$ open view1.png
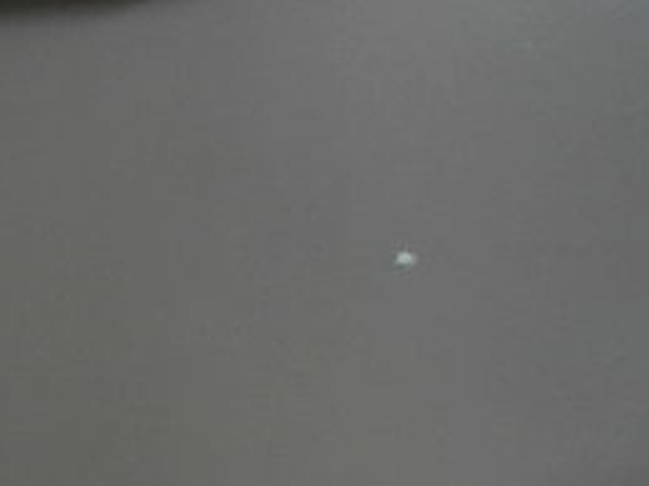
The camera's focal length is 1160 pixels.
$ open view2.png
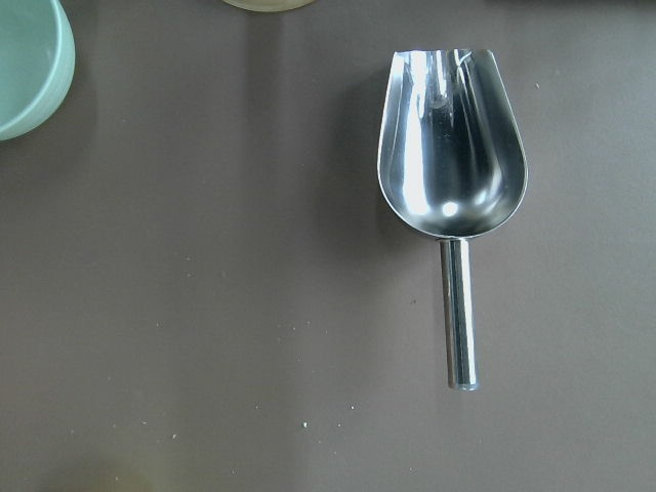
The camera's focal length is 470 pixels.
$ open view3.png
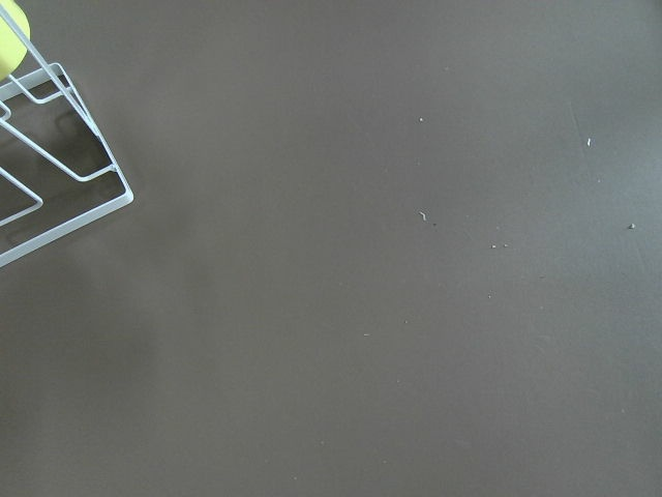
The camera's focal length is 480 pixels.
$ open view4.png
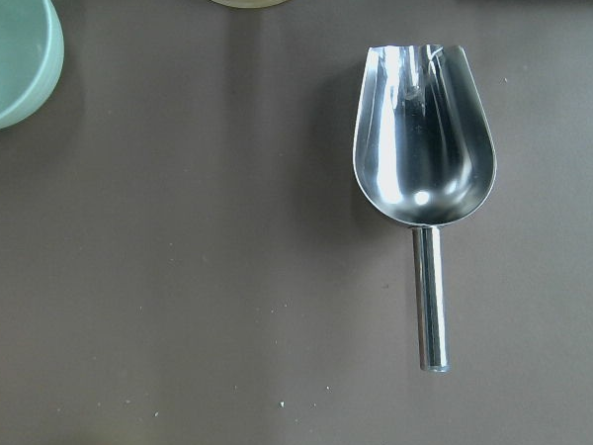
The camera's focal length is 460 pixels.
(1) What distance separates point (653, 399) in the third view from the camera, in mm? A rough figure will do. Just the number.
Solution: 358
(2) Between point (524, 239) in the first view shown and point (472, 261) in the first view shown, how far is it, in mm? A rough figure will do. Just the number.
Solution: 18
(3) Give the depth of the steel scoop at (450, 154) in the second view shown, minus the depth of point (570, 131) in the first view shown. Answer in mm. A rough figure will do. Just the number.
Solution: -52
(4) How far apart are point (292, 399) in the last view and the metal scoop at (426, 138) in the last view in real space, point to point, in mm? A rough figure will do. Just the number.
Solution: 219
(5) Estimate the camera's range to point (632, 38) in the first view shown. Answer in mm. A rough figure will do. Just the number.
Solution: 385
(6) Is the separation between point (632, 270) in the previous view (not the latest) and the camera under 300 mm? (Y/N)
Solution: N
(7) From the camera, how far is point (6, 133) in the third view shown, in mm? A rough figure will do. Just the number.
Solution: 373
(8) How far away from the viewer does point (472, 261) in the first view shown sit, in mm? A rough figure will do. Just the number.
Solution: 374
